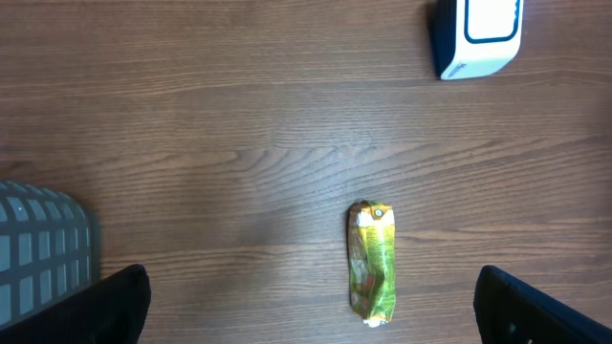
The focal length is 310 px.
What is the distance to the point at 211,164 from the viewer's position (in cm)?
40.0

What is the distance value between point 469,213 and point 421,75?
0.204 m

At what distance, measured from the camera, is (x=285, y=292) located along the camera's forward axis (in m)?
0.394

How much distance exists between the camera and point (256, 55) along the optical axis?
0.419m

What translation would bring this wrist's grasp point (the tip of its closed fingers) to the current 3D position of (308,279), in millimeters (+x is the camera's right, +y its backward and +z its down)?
(2, -303, 103)

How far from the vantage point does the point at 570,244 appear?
0.437 metres

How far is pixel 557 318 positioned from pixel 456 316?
410mm

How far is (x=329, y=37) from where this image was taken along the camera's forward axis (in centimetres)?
43.1

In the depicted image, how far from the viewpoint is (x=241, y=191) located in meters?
0.401

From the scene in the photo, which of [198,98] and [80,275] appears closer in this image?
[80,275]

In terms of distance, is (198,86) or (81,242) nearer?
(81,242)

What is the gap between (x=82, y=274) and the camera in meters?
0.335

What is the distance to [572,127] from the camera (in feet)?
1.490

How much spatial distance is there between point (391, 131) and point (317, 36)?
0.166 metres

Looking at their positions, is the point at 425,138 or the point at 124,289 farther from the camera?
the point at 425,138

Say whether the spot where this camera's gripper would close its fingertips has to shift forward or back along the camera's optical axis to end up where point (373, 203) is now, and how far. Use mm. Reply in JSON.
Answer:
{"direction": "forward", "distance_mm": 285}

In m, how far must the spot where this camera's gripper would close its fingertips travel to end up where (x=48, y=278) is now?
0.298

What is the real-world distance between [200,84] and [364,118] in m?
0.224

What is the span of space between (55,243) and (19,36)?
292 mm

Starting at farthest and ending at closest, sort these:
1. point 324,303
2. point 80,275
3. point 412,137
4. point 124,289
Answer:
point 412,137 > point 324,303 > point 80,275 > point 124,289

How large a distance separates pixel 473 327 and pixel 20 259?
1.640 feet

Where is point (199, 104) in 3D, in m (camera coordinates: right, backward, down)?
(-0.142, -0.406, -0.090)

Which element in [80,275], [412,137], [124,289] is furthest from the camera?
[412,137]

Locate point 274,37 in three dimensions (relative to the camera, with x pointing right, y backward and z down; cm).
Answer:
(-4.5, -42.4, -18.5)

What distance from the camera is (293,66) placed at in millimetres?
422

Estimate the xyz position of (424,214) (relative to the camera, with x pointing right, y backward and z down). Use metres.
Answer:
(0.158, -0.421, 0.056)

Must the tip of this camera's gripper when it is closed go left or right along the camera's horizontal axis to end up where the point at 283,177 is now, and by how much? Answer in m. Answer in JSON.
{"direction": "left", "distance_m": 0.030}
